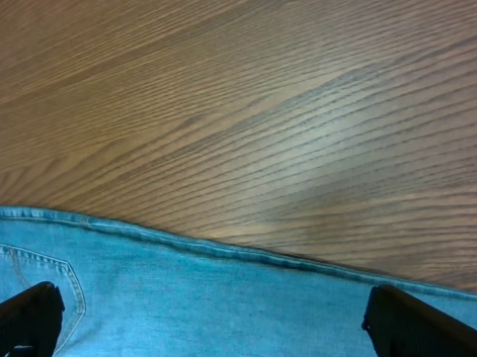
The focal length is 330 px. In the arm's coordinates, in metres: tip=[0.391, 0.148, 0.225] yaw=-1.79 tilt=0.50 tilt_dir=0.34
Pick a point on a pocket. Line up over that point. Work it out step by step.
Pocket: at (17, 267)
Going straight down, the gripper lands at: (281, 213)
Offset right in the picture ≈ -0.313 m
Offset up in the picture ≈ -0.075 m
Picture right, in the arm's axes = (cos(yaw), sin(yaw)) = (cos(-1.79), sin(-1.79)) = (-0.217, -0.976)
Picture up, in the arm's axes = (-sin(yaw), cos(yaw)) = (0.976, -0.217)
Move = offset right * picture right + offset up * picture up = -0.313 * (-0.217, -0.976) + (-0.075) * (0.976, -0.217) = (-0.005, 0.322) m
New position = tip + move = (0.391, 0.148) + (-0.005, 0.322) = (0.386, 0.470) m
Length of the move = sqrt((-0.005)^2 + 0.322^2) = 0.322 m
Lined up to begin with (within 0.02 m)? 0.322 >= 0.02, so no
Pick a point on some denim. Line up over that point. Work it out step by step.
Denim: at (177, 298)
Going straight down, the gripper lands at: (281, 213)
Offset right in the picture ≈ -0.108 m
Offset up in the picture ≈ -0.095 m
Picture right, in the arm's axes = (cos(yaw), sin(yaw)) = (cos(-1.79), sin(-1.79)) = (-0.217, -0.976)
Picture up, in the arm's axes = (-sin(yaw), cos(yaw)) = (0.976, -0.217)
Move = offset right * picture right + offset up * picture up = -0.108 * (-0.217, -0.976) + (-0.095) * (0.976, -0.217) = (-0.069, 0.126) m
New position = tip + move = (0.391, 0.148) + (-0.069, 0.126) = (0.322, 0.274) m
Length of the move = sqrt((-0.069)^2 + 0.126^2) = 0.144 m
Lined up to begin with (within 0.02 m)? 0.144 >= 0.02, so no
